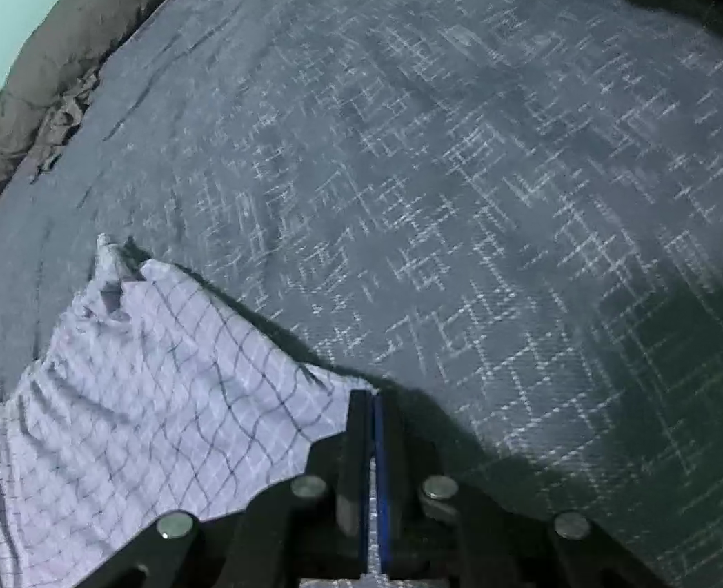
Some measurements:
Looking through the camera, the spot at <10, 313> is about 0.375 meters away.
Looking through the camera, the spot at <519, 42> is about 0.156 meters away.
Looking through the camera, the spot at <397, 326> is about 0.142 meters away.
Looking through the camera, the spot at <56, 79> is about 0.559 meters away.
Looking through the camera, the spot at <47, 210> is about 0.417 meters away.
